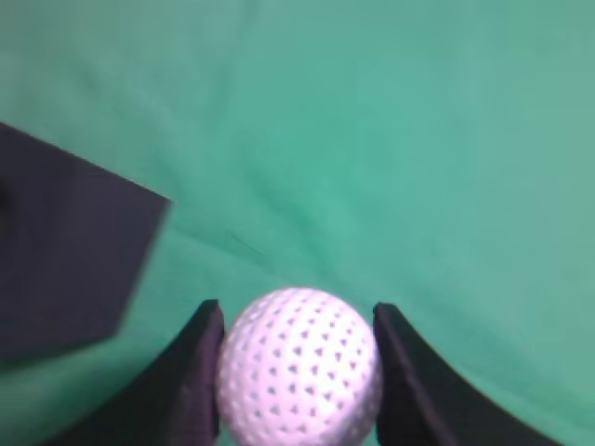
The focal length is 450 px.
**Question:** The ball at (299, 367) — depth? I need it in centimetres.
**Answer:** about 9.5 centimetres

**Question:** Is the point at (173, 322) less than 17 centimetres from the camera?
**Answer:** no

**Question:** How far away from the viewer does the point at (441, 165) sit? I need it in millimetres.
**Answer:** about 239 millimetres

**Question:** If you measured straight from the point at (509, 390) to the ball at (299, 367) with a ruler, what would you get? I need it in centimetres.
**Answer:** about 17.1 centimetres

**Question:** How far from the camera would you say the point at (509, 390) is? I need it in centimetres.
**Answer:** about 22.1 centimetres

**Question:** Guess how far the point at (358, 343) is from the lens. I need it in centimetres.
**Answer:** about 10.0 centimetres

